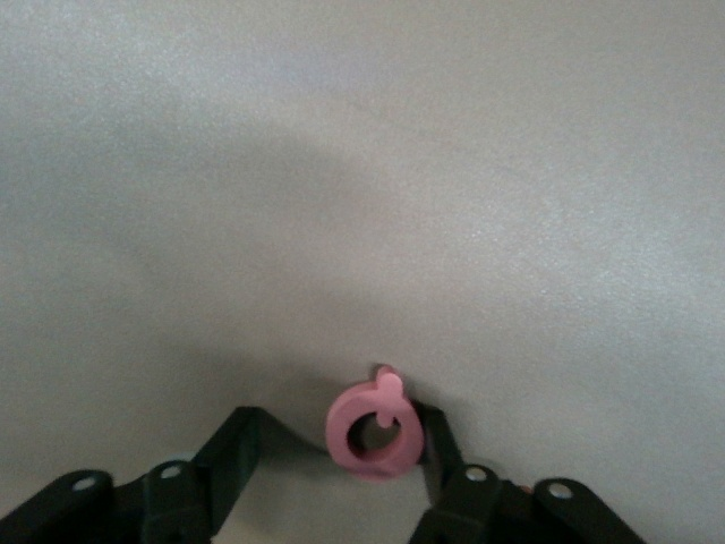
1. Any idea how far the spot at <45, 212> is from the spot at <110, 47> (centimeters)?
5.5
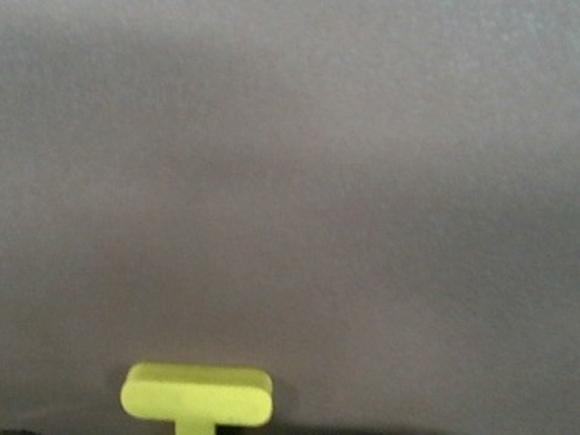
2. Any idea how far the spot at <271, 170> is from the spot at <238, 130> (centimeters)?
1.0
